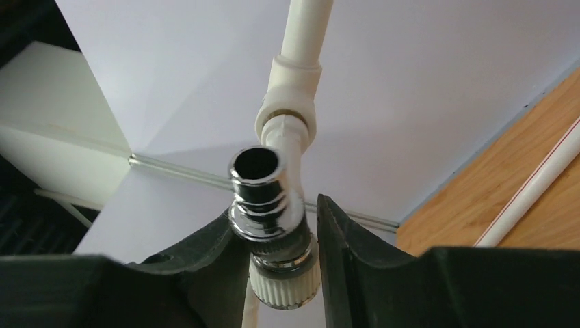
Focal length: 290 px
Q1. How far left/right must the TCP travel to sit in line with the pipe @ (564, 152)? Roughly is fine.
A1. right 0.38m

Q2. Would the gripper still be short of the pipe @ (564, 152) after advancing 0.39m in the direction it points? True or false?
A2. false

